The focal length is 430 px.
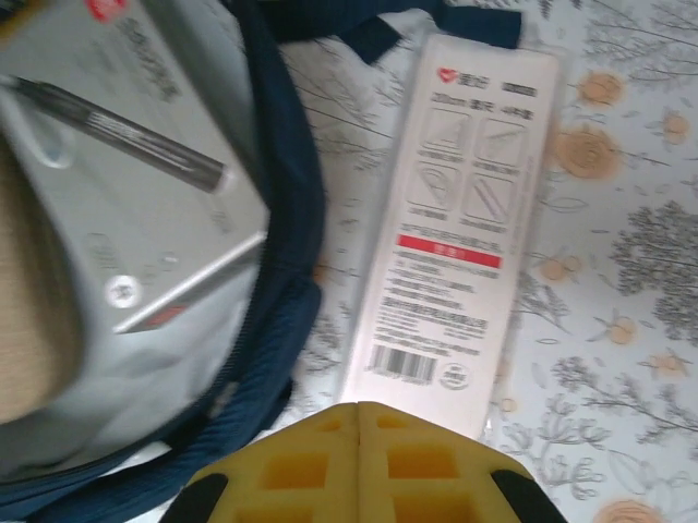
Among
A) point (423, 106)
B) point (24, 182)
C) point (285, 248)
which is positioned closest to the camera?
point (285, 248)

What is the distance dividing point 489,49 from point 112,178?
0.689 feet

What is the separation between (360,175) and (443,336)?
0.099 m

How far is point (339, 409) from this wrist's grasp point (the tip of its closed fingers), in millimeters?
10

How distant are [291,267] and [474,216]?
0.112m

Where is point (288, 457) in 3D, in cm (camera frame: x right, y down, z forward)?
(-1.1, 3.3, 7.1)

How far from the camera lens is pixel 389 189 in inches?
9.35

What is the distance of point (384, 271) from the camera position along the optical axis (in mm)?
234

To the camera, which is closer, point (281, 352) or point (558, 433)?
point (281, 352)

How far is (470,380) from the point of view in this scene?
226 mm

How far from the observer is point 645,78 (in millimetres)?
236

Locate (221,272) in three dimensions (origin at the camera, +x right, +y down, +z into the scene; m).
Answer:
(-0.058, 0.005, 0.189)

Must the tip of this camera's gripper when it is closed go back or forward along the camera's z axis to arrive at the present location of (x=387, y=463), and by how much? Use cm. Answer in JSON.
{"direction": "back", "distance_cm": 2.6}

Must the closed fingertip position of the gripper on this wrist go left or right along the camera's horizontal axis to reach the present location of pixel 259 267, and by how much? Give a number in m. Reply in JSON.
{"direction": "left", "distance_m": 0.038}

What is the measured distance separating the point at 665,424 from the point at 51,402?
319 millimetres

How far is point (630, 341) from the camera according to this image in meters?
0.223

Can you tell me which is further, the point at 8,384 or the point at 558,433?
the point at 558,433

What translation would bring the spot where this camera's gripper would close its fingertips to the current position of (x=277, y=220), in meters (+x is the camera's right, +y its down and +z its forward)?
(-0.031, -0.052, 0.079)

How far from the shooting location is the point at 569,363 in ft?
0.734

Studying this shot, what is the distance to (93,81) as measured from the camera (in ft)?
0.621

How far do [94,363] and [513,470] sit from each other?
0.219 metres

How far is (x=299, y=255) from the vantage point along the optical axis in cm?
17.5

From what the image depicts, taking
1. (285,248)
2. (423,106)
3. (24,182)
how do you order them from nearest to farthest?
(285,248), (24,182), (423,106)

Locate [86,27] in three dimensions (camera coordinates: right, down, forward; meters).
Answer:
(-0.121, -0.106, 0.192)

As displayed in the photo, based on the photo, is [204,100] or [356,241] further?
[356,241]

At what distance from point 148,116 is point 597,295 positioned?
0.239 m

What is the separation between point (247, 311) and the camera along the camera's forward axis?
0.167 m
